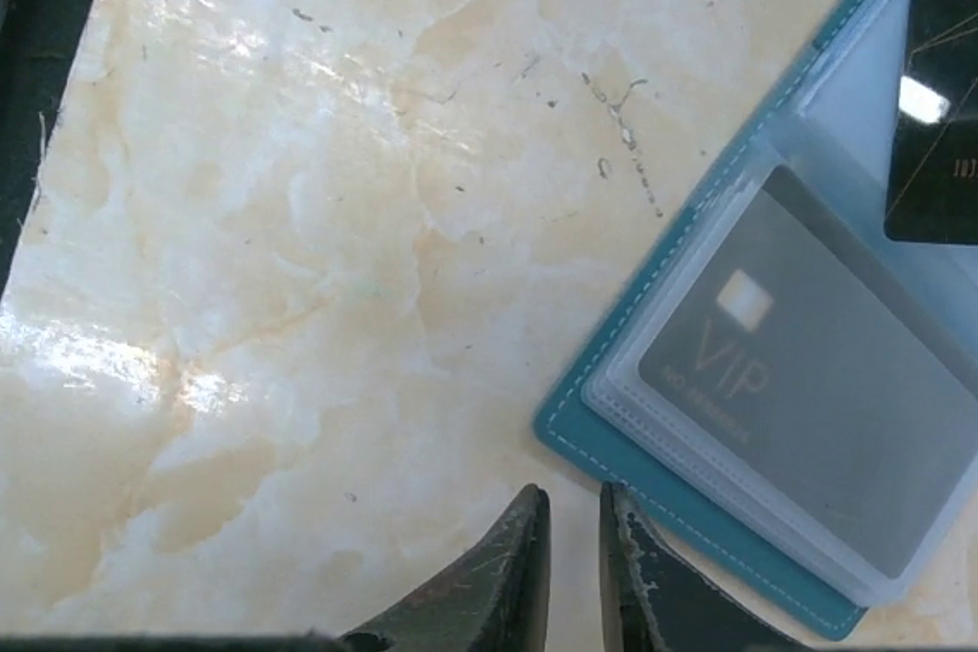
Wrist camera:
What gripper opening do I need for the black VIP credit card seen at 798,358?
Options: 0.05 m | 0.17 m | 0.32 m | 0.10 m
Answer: 0.05 m
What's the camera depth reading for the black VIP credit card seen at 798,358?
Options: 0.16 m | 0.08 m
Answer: 0.16 m
